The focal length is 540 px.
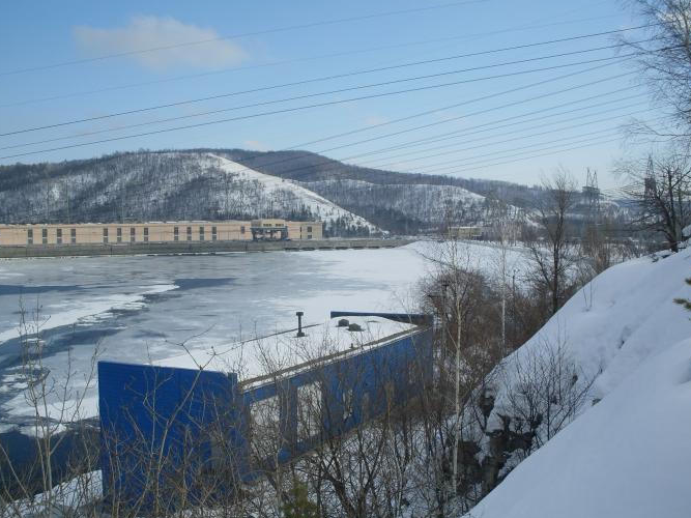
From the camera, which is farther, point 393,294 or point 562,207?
point 393,294

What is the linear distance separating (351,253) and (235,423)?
69.3 m

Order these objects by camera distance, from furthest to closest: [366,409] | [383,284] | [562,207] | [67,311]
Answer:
[383,284] → [67,311] → [562,207] → [366,409]

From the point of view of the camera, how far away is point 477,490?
1209cm

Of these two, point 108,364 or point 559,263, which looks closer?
point 108,364

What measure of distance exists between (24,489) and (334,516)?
7540 millimetres

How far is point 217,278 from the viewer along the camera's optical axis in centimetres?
4756

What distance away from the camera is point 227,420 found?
10903 mm

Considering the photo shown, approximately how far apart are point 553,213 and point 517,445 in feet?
53.6

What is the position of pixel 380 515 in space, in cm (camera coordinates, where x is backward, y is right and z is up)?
(-972, 64, -467)

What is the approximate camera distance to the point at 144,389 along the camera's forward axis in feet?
41.9

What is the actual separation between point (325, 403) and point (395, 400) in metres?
4.12

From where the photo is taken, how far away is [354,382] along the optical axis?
1153 centimetres

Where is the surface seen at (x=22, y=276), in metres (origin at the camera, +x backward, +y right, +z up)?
(-47.72, -29.05, -1.54)

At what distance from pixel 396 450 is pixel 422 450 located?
157 inches

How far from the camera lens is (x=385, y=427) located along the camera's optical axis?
10.3 meters

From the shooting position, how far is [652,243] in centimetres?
2676

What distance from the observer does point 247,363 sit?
13.0 metres

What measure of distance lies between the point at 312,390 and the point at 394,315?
9.94 meters

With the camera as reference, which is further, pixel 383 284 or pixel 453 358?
pixel 383 284

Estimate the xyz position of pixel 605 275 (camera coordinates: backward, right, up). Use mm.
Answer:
(-15585, 7529, -466)

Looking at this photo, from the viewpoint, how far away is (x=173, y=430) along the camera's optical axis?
481 inches

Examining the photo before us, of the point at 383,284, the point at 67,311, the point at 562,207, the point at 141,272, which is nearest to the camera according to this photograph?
the point at 562,207
